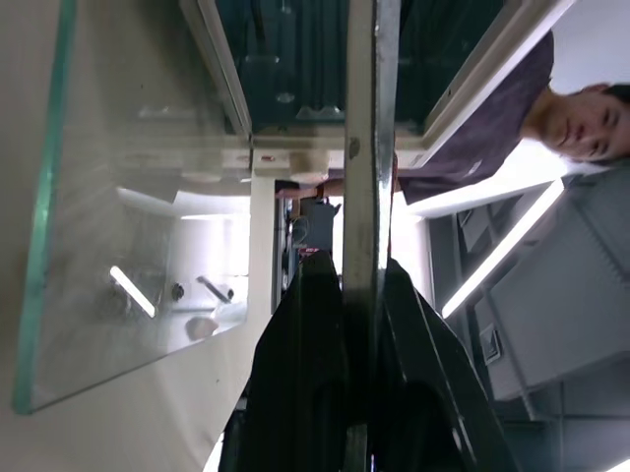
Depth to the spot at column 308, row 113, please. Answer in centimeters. 33.4 cm
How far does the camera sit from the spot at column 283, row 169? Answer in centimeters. 38.6 cm
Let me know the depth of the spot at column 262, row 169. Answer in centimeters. 37.8 cm
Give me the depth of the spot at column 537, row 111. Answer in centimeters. 90.3 cm
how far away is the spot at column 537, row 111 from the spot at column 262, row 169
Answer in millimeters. 813 mm
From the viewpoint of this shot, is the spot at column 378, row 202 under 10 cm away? yes
